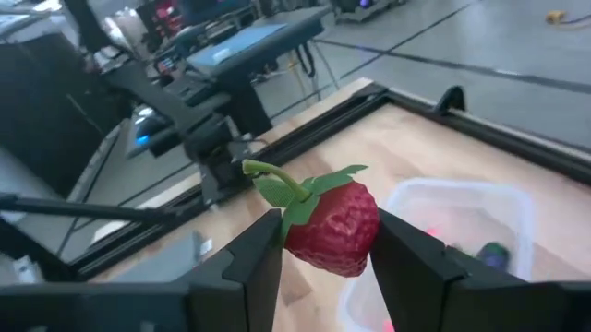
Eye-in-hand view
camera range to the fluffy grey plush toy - Not in frame.
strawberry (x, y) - (330, 227)
